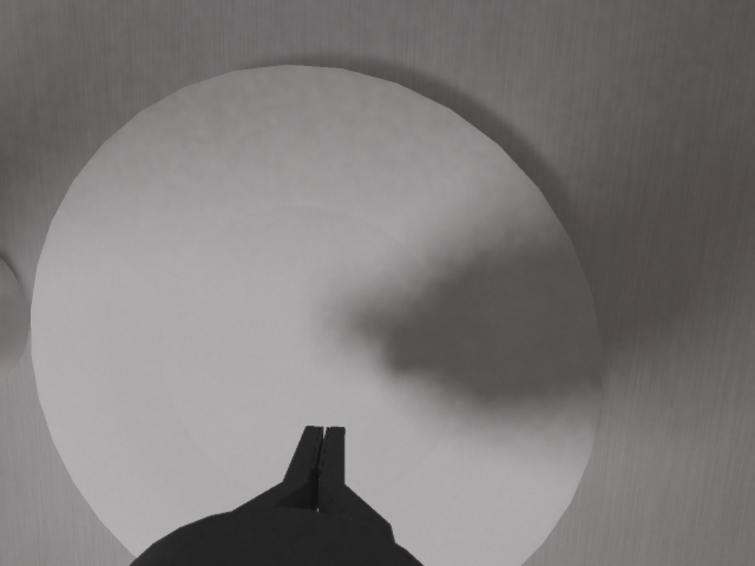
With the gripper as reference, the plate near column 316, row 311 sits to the left.
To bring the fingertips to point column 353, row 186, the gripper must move 0in to the right, 4in up and 2in forward.
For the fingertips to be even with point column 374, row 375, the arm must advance 2in.
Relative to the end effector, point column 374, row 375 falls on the right.
